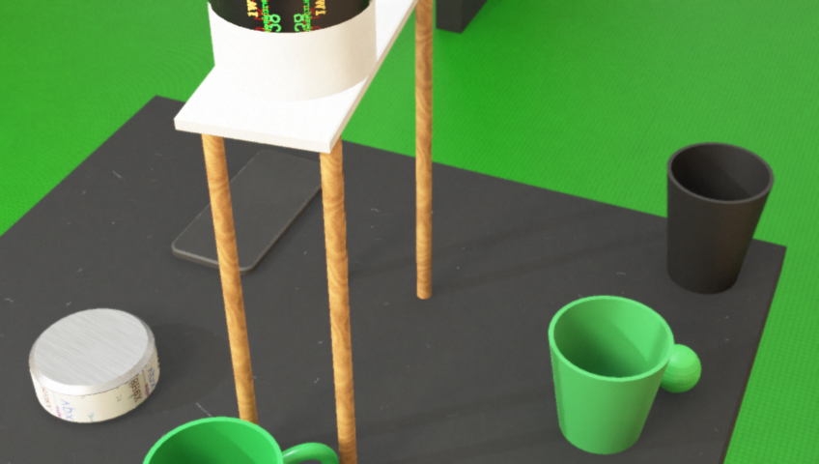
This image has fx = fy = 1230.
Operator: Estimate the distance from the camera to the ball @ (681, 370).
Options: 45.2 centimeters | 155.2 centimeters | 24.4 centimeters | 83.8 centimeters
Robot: 83.8 centimeters
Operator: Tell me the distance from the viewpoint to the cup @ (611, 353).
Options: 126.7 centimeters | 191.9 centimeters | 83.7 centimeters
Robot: 83.7 centimeters
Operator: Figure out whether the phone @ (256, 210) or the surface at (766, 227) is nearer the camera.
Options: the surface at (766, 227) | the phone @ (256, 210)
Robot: the phone @ (256, 210)
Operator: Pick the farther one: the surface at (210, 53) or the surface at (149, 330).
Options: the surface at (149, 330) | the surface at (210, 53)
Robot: the surface at (210, 53)
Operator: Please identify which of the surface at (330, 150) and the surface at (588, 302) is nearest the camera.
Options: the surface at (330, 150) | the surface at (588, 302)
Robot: the surface at (330, 150)
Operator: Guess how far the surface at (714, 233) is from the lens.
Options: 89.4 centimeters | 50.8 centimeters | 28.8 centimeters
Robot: 89.4 centimeters
